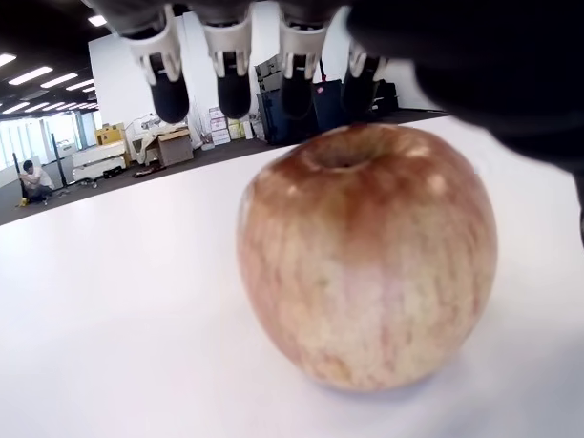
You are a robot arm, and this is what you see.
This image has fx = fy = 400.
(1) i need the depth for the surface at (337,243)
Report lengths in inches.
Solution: 3 inches.
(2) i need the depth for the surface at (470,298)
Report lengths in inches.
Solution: 3 inches.
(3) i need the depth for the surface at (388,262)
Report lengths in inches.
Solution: 3 inches.
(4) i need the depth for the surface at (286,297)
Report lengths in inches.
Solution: 3 inches.
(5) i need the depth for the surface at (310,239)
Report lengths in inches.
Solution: 3 inches.
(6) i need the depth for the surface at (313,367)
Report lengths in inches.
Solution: 4 inches.
